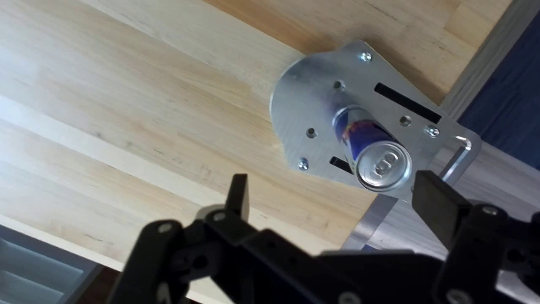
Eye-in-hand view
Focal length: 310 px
[request] Any idea how wide the can at (373, 145) is?
A: 0.024 m
B: 0.048 m
C: 0.189 m
D: 0.095 m
[reply] B
[request] Which is further off, the can at (373, 145) or the metal plate at (299, 101)?
A: the metal plate
B: the can
[reply] A
